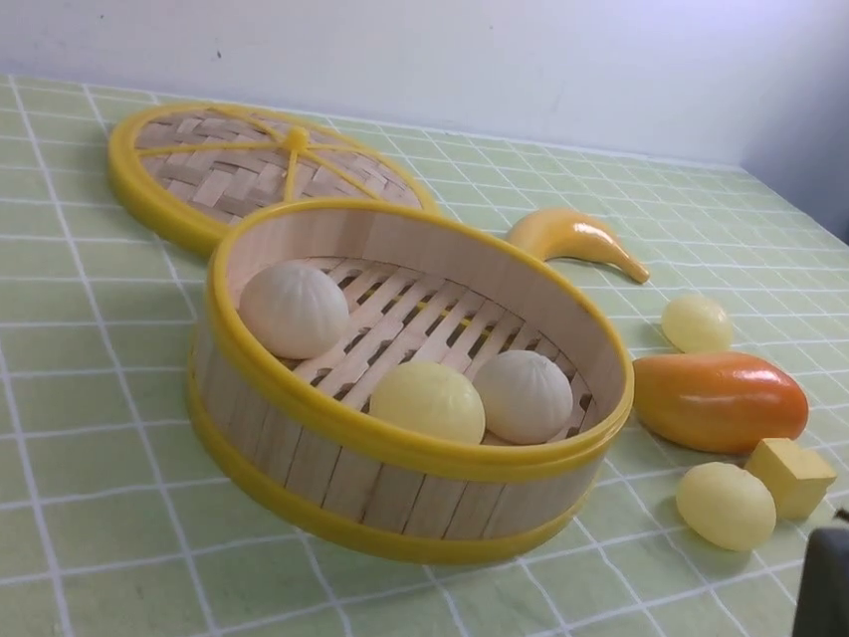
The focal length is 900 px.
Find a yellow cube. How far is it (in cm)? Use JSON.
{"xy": [794, 474], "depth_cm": 51.1}
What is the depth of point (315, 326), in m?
0.427
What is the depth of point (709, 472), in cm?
48.8
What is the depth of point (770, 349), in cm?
72.4
